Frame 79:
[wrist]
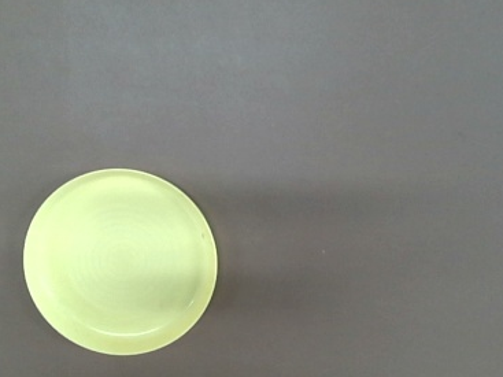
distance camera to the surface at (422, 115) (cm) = 52.0
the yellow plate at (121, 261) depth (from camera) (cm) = 50.9
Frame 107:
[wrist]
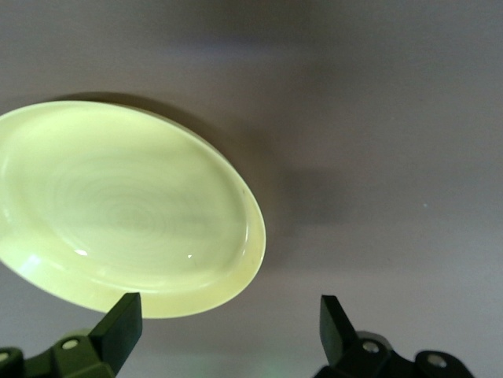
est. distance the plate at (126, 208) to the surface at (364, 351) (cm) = 16.4
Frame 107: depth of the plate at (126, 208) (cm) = 20.2
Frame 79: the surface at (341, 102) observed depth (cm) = 51.1
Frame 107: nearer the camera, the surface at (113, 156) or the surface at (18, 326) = surface at (113, 156)
